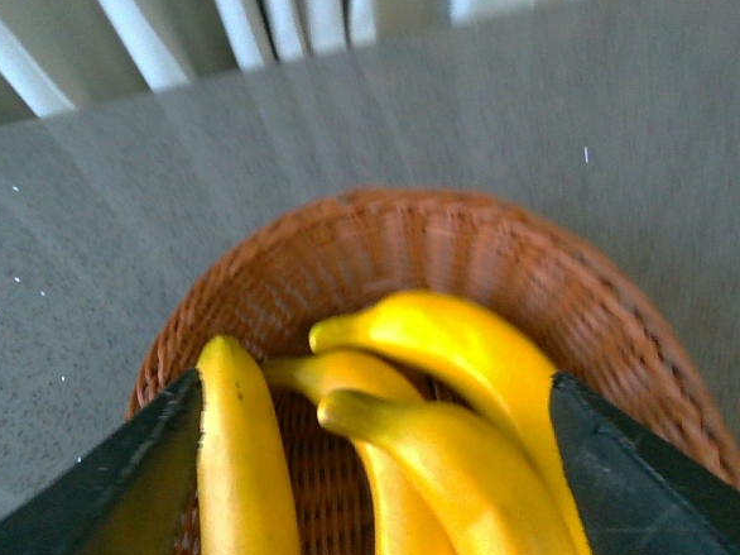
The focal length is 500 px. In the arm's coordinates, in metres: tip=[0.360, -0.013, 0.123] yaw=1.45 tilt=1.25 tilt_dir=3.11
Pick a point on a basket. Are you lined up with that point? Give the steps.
Basket: pixel (349, 248)
Where the gripper would land if lowered vertically: (432, 534)
Offset right in the picture ≈ -0.029 m
Offset up in the picture ≈ 0.148 m
Picture right, in the arm's axes = (cos(yaw), sin(yaw)) = (cos(1.45), sin(1.45)) = (0.121, 0.993)
Picture up, in the arm's axes = (-sin(yaw), cos(yaw)) = (-0.993, 0.121)
Move = offset right * picture right + offset up * picture up = -0.029 * (0.121, 0.993) + 0.148 * (-0.993, 0.121) = (-0.150, -0.011) m
Target = tip + move = (0.360, -0.013) + (-0.150, -0.011) = (0.210, -0.024) m
Distance to move = sqrt((-0.150)^2 + (-0.011)^2) = 0.150 m
Lined up (within 0.02 m)? 0.150 >= 0.02, so no
